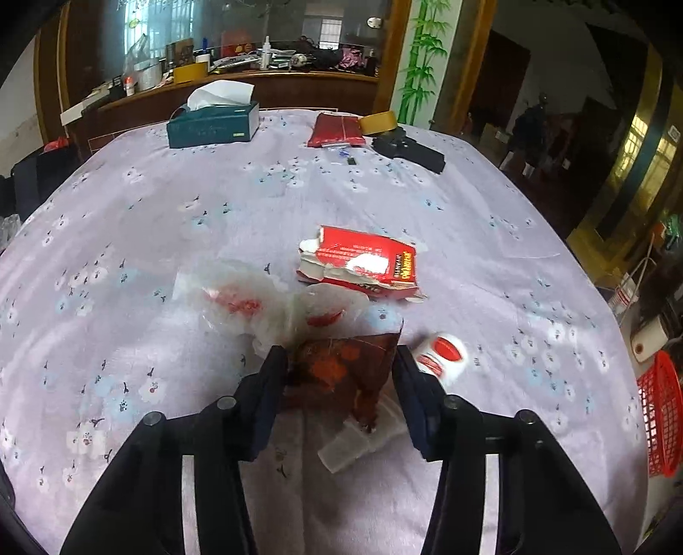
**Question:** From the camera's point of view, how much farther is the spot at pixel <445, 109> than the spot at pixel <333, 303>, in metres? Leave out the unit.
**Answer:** 0.549

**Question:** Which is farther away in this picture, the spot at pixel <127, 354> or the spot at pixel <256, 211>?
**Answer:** spot at pixel <256, 211>

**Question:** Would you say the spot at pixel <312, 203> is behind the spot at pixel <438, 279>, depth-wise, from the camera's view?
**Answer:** yes

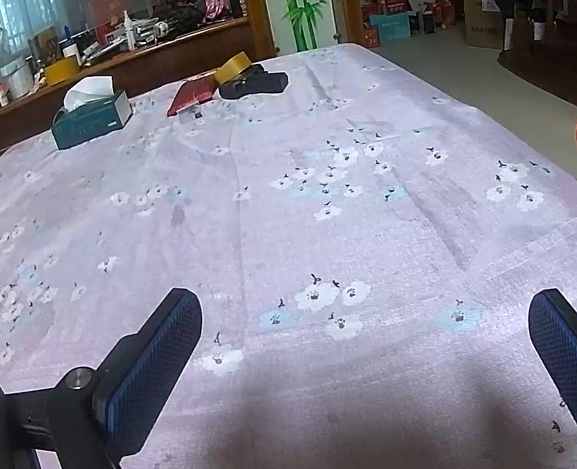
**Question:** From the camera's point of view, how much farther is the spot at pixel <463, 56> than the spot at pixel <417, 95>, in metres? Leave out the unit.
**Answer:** 2.460

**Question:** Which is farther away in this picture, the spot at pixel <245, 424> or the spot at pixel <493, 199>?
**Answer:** spot at pixel <493, 199>

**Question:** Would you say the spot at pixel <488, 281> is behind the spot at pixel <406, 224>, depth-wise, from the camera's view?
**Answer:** no

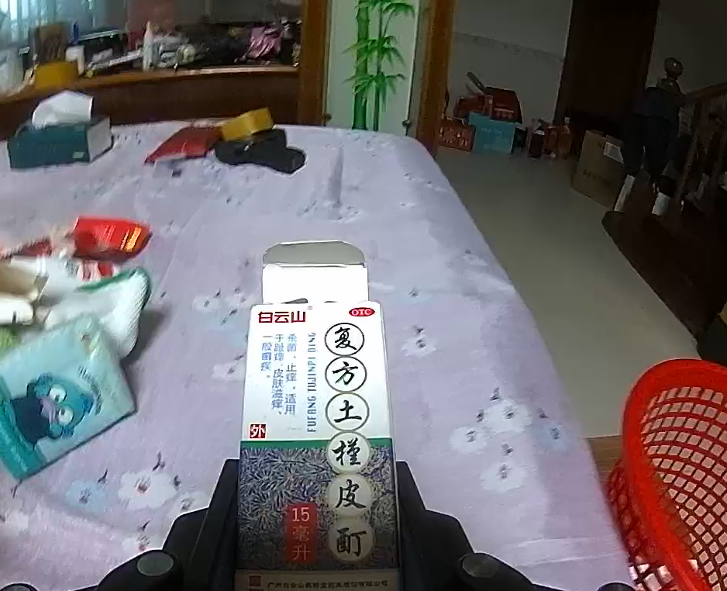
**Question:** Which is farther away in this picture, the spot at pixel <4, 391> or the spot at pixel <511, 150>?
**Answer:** spot at pixel <511, 150>

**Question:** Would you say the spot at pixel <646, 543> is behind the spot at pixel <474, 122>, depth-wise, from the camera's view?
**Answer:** no

